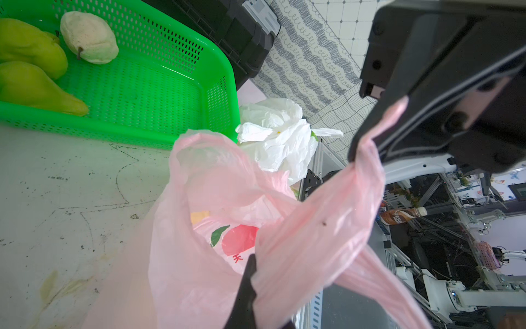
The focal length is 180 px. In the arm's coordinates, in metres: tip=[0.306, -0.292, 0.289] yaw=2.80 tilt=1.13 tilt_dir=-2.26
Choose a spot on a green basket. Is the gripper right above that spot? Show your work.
Green basket: at (163, 90)
Spot straight below the gripper: (155, 275)
Gap right in the picture: about -0.073 m, after correcting for the viewing angle (in raw pixels, the point is right of the landing spot)
Gap up in the picture: about 0.332 m
Picture right, in the arm's axes = (cos(yaw), sin(yaw)) = (cos(2.80), sin(2.80)) = (-0.942, 0.335)
Picture up, in the arm's axes = (-sin(yaw), cos(yaw)) = (-0.335, -0.942)
Move = gap right * picture right + gap up * picture up = -0.073 * (-0.942, 0.335) + 0.332 * (-0.335, -0.942) = (-0.042, -0.337) m
New position = tip + move = (0.306, -0.292) + (-0.042, -0.337) = (0.264, -0.629) m
Distance to move = sqrt((-0.042)^2 + (-0.337)^2) = 0.340 m
Lined up (within 0.02 m)? 0.340 >= 0.02, so no
